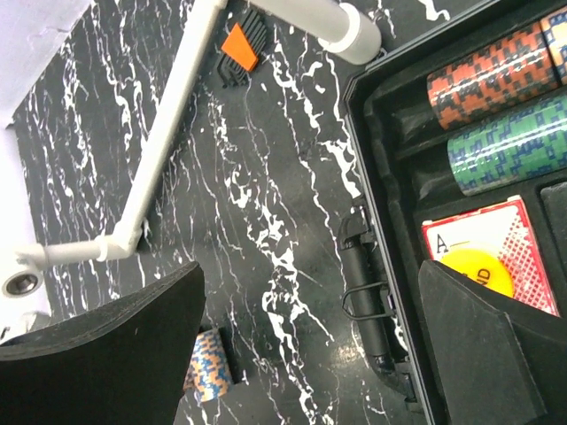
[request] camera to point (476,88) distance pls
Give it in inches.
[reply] That's 8.5 inches.
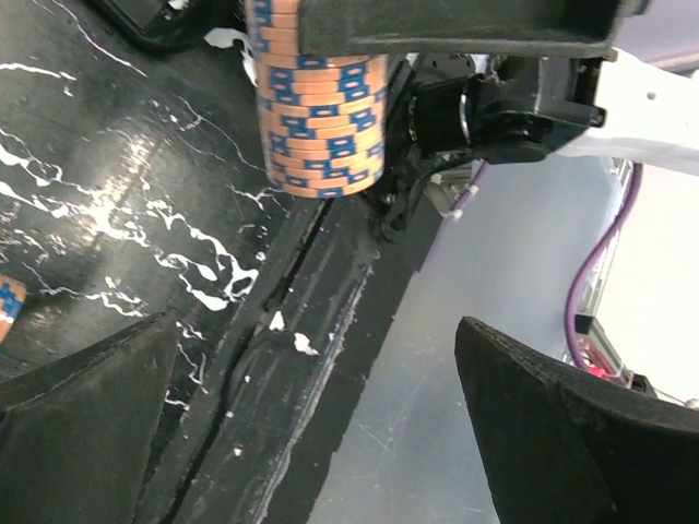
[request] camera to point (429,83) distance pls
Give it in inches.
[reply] That's 16.2 inches.
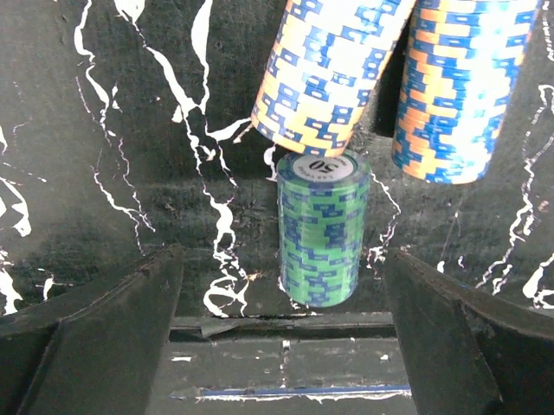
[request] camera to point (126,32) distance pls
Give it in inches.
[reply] That's 5.8 inches.
